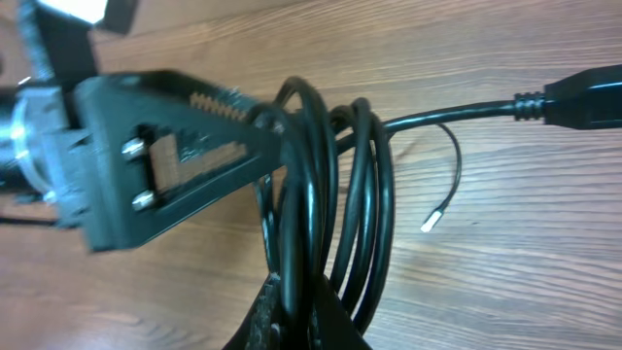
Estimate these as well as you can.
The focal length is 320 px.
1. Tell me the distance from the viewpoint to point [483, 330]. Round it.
34cm
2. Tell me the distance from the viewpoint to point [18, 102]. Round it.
14cm
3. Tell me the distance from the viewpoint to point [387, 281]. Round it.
39cm
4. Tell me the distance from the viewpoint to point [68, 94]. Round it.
12cm
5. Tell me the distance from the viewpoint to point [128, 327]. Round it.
51cm
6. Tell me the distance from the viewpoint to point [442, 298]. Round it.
36cm
